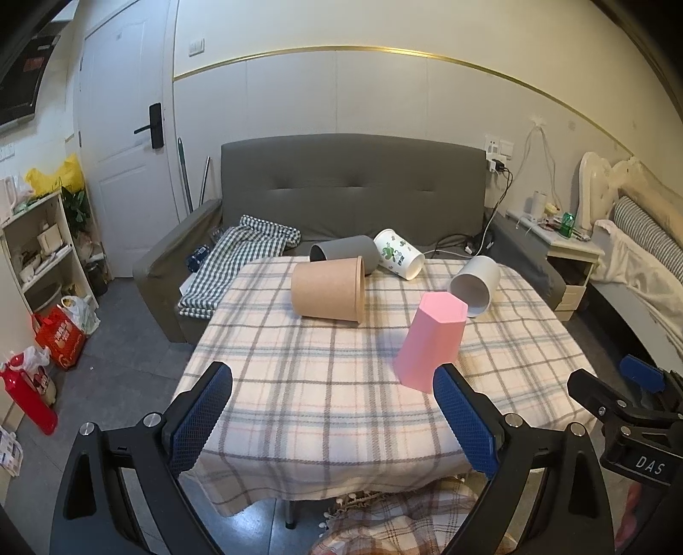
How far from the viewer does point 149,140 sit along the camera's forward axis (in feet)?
3.15

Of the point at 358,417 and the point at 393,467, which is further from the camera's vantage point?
the point at 358,417

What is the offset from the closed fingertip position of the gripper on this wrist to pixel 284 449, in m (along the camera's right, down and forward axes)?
(-0.043, 0.109, 0.078)

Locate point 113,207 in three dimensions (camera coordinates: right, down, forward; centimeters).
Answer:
(-138.6, -53.8, 117.4)

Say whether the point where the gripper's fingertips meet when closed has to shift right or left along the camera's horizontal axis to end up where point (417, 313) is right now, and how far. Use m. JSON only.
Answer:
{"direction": "right", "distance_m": 0.080}

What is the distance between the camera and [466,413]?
7.6cm

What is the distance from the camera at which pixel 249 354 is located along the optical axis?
307mm

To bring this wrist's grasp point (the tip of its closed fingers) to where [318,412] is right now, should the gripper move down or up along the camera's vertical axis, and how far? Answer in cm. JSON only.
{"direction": "down", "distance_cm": 8.5}

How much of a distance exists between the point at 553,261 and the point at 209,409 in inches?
57.70

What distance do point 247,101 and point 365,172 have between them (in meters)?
0.63

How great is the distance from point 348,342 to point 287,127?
1025 mm

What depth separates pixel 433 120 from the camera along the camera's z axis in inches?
35.60

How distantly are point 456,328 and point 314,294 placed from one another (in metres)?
0.17

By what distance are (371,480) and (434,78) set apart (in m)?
1.31

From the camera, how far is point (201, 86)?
828 millimetres

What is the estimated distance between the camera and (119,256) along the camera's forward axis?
136.9 centimetres

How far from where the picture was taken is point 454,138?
938 millimetres

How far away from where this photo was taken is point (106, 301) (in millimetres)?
1261

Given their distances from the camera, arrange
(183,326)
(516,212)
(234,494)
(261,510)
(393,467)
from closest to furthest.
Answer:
(393,467)
(234,494)
(261,510)
(183,326)
(516,212)

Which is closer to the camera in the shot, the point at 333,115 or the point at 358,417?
the point at 358,417

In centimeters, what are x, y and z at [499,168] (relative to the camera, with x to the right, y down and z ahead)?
(75.1, -55.7, 91.0)

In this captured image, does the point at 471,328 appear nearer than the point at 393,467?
No

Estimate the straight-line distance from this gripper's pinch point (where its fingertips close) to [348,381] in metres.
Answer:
0.16

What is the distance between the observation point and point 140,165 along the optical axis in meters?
1.03

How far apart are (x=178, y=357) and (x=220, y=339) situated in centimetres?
80.4

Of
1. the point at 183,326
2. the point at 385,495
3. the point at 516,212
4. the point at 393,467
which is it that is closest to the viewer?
the point at 393,467

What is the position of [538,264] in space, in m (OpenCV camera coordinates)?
(0.682, -0.093, 0.666)
